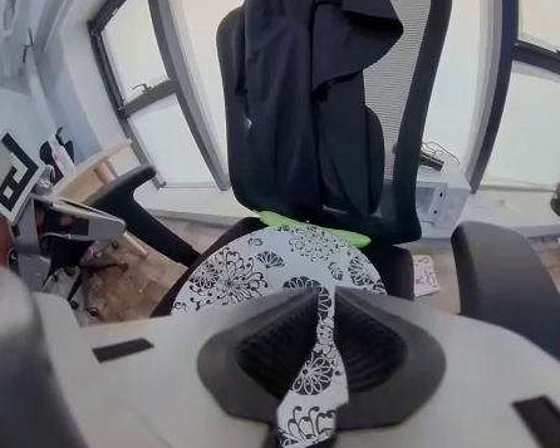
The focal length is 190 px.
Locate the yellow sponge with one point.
Not in view.
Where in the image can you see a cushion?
(283,262)
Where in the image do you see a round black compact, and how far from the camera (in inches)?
Not in the image.
